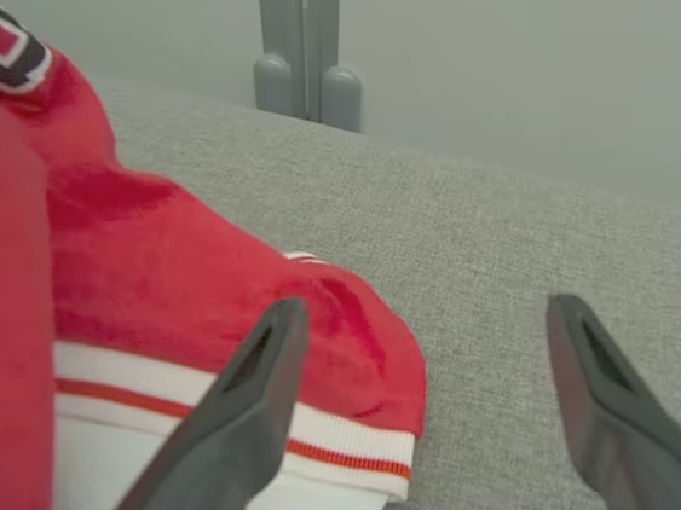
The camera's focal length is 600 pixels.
Between the spot at [586, 127] and the spot at [454, 207], the greater distance from the camera belongs to the spot at [586, 127].
For the spot at [381, 42] versus the spot at [636, 486], the deeper object is the spot at [381, 42].
When the spot at [583, 96] and the spot at [169, 127] are compared by camera distance, the farther is the spot at [583, 96].
The spot at [641, 144] sits 54.0 cm from the camera.
The straight-line distance between the spot at [636, 486] and the spot at [641, 144] is 55.1 cm.
